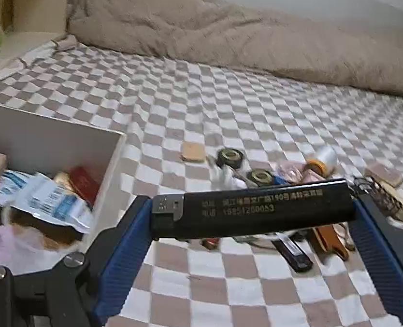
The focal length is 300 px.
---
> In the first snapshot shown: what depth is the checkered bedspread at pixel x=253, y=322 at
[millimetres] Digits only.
269
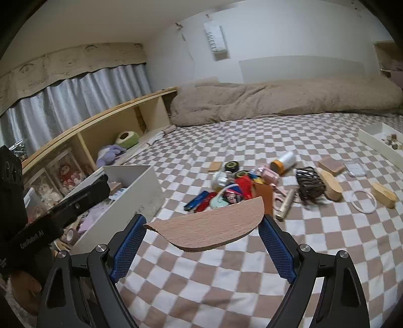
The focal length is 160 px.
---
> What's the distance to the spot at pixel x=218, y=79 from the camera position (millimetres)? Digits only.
1109
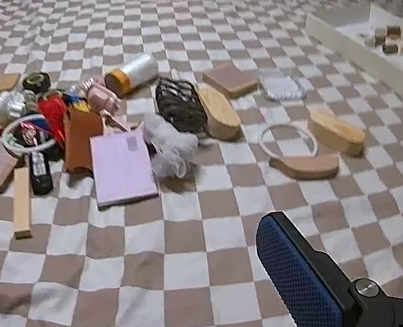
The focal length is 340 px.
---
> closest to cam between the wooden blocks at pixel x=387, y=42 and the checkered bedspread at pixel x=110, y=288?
checkered bedspread
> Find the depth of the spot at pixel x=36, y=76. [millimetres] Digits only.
517
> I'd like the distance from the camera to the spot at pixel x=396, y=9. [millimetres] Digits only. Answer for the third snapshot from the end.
1102
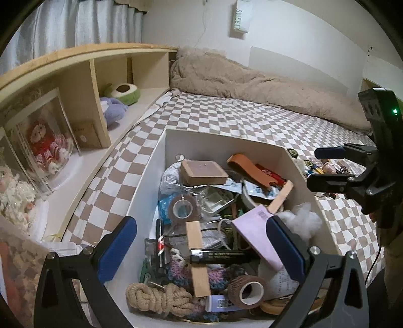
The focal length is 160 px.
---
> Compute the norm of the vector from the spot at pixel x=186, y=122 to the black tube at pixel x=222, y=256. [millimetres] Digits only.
502
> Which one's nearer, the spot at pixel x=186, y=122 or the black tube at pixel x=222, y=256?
black tube at pixel x=222, y=256
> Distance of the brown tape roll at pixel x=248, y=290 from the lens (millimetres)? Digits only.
143
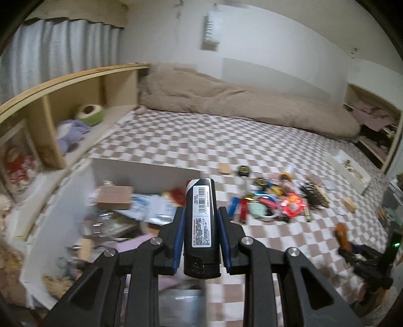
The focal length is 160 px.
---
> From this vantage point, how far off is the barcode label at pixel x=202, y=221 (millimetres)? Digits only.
106
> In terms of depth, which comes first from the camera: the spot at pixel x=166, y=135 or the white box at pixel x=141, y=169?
white box at pixel x=141, y=169
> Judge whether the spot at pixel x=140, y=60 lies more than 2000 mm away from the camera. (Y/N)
N
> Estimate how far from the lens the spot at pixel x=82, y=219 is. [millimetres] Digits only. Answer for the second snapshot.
329
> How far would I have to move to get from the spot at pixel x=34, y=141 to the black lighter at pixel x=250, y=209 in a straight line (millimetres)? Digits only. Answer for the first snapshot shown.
309
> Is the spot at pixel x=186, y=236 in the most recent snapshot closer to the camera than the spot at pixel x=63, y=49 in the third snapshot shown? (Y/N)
Y
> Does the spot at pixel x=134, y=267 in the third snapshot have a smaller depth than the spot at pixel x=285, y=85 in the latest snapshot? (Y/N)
Y
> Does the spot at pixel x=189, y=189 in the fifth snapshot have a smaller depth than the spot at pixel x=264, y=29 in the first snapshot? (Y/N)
Y
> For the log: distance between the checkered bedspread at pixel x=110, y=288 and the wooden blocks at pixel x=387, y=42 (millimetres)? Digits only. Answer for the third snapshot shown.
757
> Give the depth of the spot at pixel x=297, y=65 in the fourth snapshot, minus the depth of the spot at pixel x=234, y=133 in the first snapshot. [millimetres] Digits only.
273
